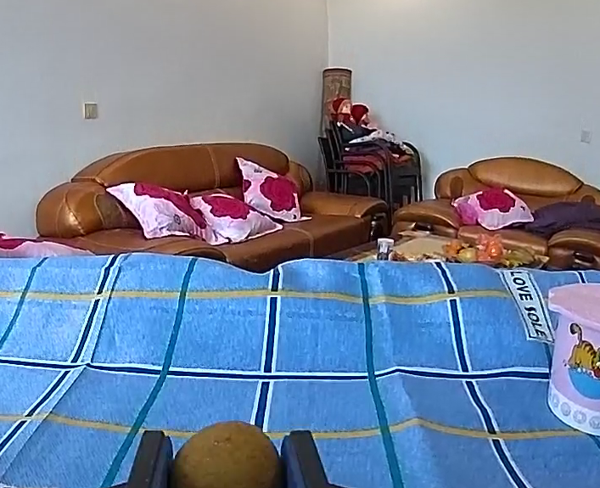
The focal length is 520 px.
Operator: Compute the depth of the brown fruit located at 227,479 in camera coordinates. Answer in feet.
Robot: Approximately 0.3 feet.
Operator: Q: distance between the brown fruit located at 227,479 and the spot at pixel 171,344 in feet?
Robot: Just about 1.0 feet.
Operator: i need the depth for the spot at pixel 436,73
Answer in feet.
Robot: Maybe 13.6 feet.
